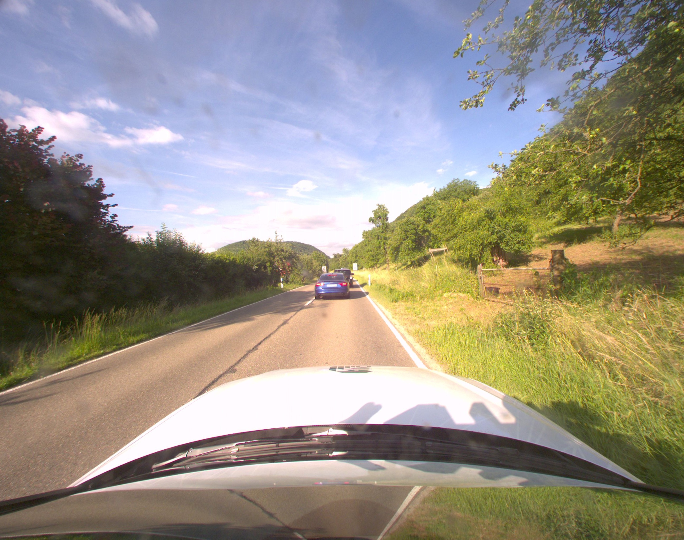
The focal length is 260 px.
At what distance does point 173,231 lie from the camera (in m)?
14.1

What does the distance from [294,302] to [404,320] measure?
6582 millimetres

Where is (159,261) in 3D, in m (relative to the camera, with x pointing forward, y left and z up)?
(12.74, 9.31, 0.33)

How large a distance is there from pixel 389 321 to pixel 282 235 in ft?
98.6

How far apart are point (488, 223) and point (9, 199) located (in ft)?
61.4

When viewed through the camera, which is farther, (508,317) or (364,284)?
(364,284)

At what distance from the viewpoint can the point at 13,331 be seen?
7.71 m

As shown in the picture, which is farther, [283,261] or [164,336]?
[283,261]

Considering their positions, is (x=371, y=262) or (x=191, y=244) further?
(x=371, y=262)

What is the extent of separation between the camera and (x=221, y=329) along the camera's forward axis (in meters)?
6.91

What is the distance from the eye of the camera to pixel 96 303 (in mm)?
9768

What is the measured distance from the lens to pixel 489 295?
9747 mm

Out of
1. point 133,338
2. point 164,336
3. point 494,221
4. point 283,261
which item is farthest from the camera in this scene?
point 283,261

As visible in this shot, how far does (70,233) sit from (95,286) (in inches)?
64.0

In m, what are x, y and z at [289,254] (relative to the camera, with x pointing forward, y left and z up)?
(32.80, 7.41, 1.76)

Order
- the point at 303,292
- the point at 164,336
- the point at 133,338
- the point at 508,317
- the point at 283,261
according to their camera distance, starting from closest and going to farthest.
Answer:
1. the point at 508,317
2. the point at 133,338
3. the point at 164,336
4. the point at 303,292
5. the point at 283,261

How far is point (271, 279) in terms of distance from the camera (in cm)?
2618

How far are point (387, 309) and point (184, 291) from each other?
12.5 m

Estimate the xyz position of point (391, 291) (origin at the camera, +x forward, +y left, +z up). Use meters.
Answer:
(14.13, -2.47, -1.24)

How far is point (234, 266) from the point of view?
21859mm

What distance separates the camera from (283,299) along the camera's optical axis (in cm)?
1413

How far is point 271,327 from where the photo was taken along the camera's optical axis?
691cm

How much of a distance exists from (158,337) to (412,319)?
6.67m
